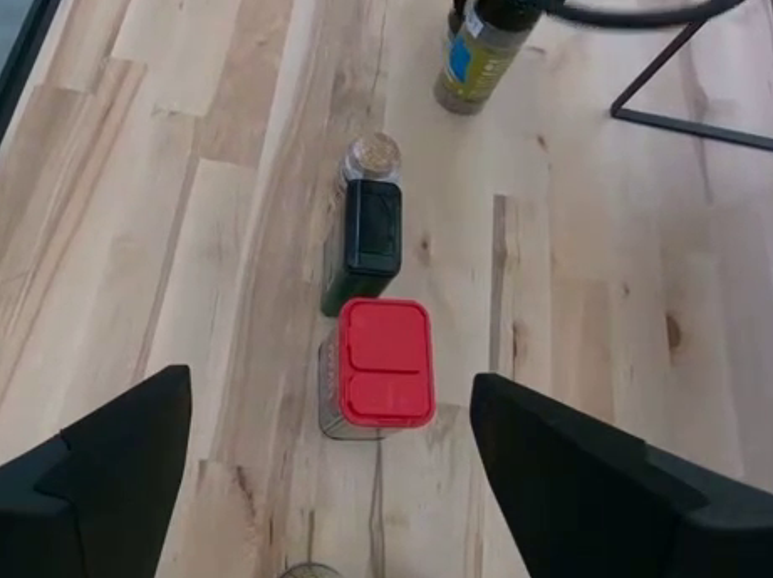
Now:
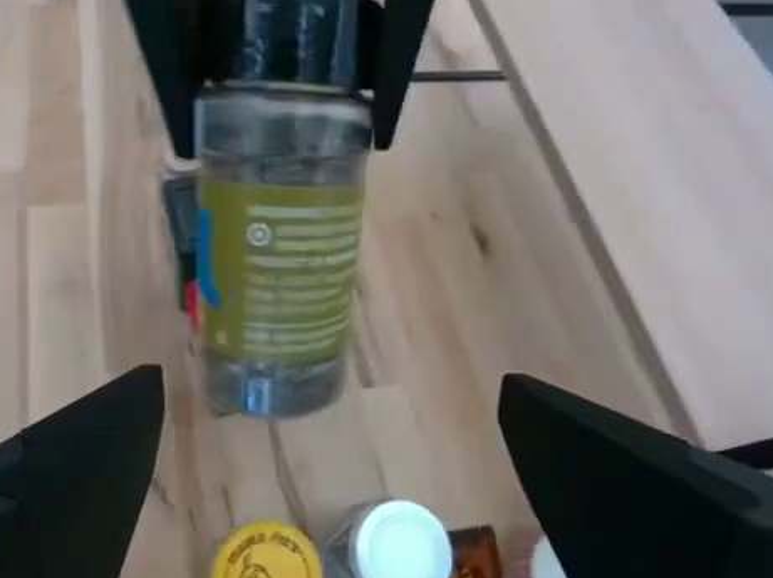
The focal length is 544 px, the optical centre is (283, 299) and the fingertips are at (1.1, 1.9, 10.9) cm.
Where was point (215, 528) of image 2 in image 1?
[291, 553]
